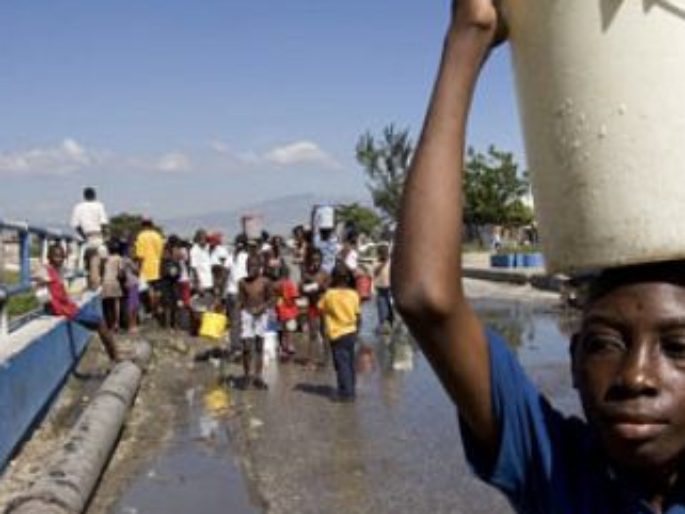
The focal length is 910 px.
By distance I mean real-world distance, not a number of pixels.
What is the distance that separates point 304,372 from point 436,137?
9.33m

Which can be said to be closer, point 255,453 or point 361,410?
point 255,453

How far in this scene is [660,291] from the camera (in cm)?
149

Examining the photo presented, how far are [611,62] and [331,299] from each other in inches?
289

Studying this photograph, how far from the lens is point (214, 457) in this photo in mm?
6757

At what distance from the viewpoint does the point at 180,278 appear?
50.8 ft

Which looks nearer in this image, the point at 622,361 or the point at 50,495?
the point at 622,361

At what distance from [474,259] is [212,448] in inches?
1138

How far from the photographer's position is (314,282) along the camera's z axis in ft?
40.3

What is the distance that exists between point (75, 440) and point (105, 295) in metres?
7.73

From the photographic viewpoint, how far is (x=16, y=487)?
214 inches

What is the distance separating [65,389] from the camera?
31.0 ft

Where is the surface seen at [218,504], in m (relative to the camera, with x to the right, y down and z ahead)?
(-0.74, 1.50, 5.52)

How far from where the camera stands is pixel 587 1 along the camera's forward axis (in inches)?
61.3

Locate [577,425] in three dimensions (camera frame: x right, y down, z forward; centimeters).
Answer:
(44, 31, 168)

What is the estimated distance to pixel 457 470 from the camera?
607 cm

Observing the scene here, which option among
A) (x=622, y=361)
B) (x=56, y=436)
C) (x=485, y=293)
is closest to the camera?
(x=622, y=361)

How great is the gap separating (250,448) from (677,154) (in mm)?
5820

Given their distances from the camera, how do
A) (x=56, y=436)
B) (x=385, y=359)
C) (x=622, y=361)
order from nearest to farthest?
(x=622, y=361) → (x=56, y=436) → (x=385, y=359)

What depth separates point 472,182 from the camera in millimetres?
47656

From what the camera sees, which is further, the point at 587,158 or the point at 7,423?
the point at 7,423

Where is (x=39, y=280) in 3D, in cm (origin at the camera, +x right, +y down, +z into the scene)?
(-307, 24, 931)

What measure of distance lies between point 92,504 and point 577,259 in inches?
178
